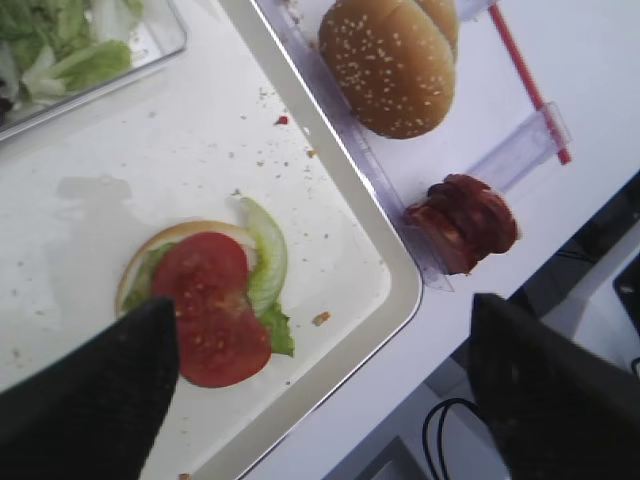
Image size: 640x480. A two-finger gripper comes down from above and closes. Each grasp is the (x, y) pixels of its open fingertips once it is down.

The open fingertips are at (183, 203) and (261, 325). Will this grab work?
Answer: No

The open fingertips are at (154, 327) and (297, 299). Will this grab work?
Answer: Yes

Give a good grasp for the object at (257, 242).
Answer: [[159, 324], [296, 267]]

